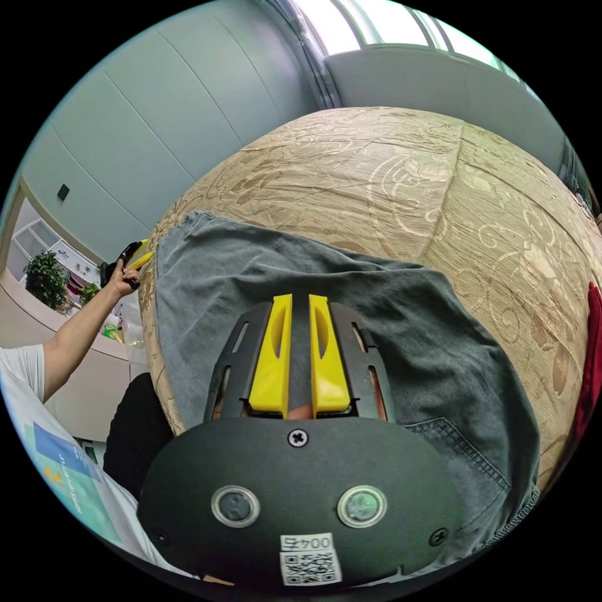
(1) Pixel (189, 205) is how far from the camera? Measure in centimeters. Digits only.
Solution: 61.8
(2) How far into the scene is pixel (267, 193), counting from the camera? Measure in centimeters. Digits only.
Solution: 38.8
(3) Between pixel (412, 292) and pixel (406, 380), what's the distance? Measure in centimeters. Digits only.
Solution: 8.2
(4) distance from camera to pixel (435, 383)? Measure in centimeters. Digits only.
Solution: 12.1
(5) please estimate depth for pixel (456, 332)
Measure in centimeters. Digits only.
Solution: 12.8
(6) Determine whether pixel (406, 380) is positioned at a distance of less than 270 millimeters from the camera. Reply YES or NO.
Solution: YES
